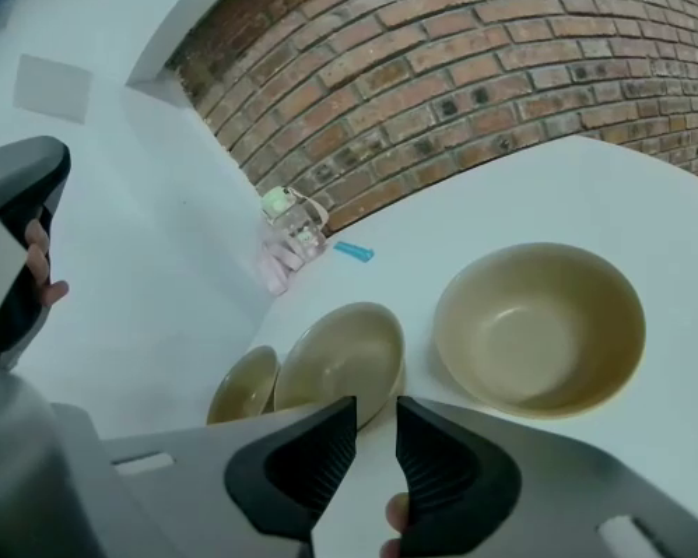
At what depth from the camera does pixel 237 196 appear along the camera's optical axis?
19.83 inches

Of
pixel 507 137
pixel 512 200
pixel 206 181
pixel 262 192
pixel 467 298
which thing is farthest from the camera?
pixel 262 192

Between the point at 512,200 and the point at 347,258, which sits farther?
the point at 347,258

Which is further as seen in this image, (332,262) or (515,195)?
(332,262)

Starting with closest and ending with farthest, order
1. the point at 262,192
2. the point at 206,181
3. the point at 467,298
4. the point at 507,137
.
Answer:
the point at 467,298 < the point at 507,137 < the point at 206,181 < the point at 262,192

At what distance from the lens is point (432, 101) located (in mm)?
357

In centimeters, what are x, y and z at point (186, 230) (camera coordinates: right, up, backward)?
(-33.6, 10.4, -38.6)

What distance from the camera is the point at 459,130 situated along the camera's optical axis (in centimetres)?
37.9

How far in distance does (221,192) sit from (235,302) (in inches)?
10.63

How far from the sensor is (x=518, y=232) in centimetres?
19.6

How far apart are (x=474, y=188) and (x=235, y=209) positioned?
53.4 cm

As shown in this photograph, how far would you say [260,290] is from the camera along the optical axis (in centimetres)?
47.8

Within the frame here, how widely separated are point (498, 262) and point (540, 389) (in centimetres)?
8.9

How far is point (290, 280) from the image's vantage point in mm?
509

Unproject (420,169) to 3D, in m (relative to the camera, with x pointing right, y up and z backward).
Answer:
(0.161, 0.260, -0.451)

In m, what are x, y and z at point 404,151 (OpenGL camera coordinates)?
(0.121, 0.293, -0.436)

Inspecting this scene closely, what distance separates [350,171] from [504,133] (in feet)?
1.219

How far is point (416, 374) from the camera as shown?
0.159 metres

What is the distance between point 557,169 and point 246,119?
66.4 centimetres

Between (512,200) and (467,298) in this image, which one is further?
(512,200)

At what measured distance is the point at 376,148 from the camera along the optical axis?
44.4 cm

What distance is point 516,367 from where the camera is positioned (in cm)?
10.4

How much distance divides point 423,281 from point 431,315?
0.179 ft
